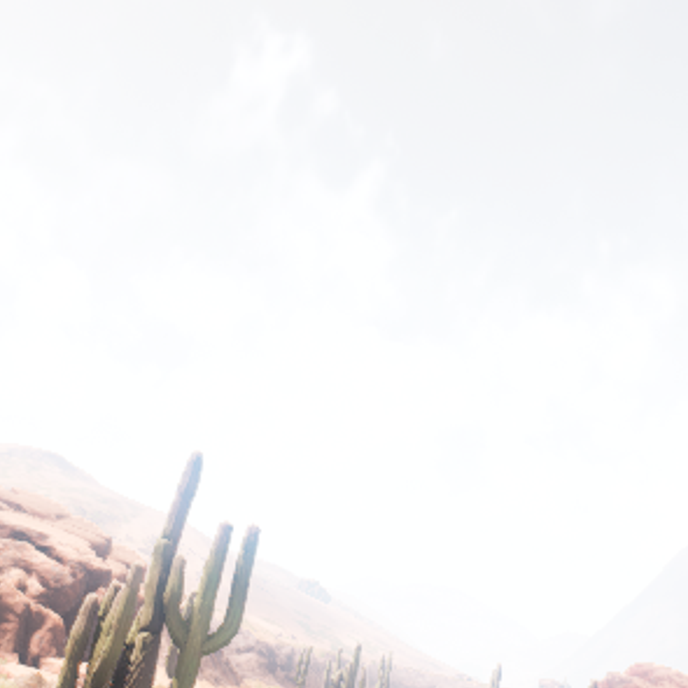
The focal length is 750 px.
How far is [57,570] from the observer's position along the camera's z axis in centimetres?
1946

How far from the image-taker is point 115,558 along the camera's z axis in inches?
943

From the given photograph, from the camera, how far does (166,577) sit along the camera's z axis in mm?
9669

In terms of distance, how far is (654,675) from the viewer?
30.4 meters

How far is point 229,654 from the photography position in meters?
61.8

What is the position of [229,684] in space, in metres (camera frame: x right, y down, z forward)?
(-5.79, 16.86, 38.07)

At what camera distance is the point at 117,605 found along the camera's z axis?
8913mm

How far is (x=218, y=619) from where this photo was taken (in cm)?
6506

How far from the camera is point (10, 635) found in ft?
58.4

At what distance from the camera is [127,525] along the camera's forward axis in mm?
78310
